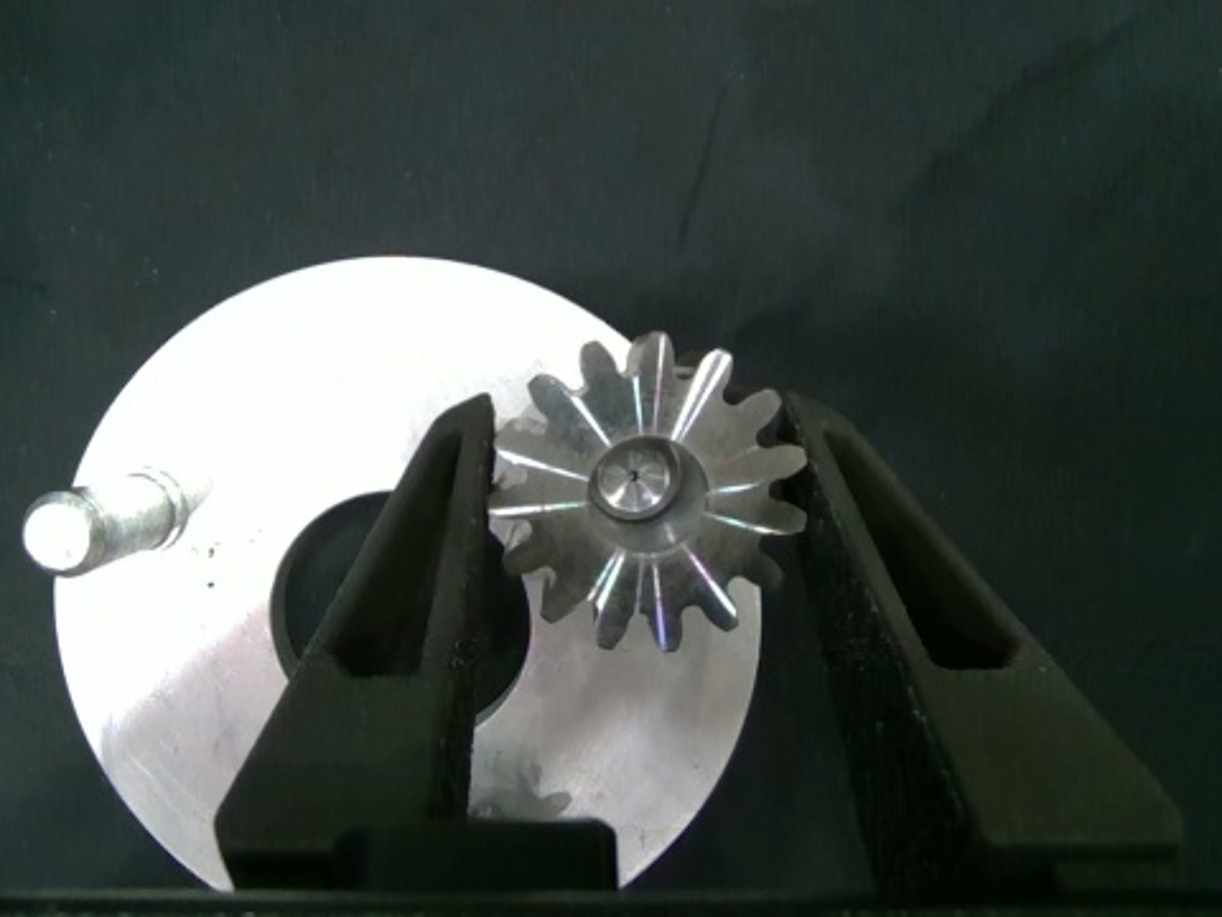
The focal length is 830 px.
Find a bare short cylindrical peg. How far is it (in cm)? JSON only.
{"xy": [103, 523], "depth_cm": 13.1}
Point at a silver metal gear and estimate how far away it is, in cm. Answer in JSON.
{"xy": [637, 490], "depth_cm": 10.6}
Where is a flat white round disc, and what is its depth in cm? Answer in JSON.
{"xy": [245, 408], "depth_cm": 15.3}
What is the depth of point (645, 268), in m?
0.154
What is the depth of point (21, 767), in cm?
17.2
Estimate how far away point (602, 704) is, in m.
0.157
